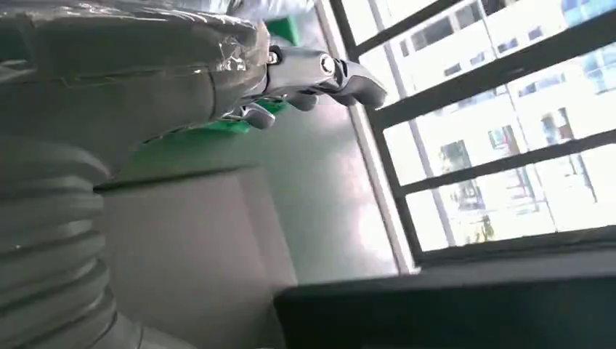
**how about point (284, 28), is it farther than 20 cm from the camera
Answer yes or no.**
yes

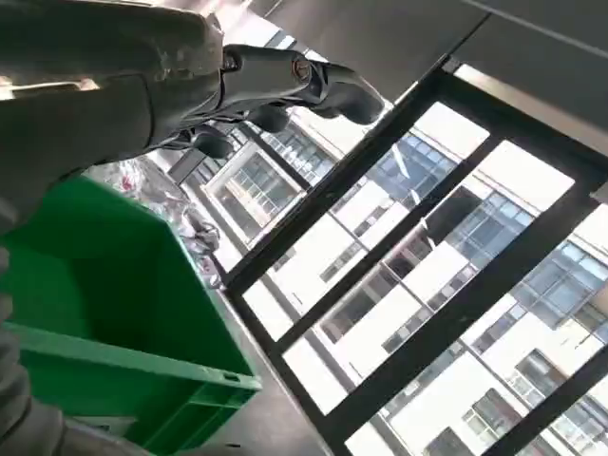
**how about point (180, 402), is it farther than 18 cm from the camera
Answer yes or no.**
yes

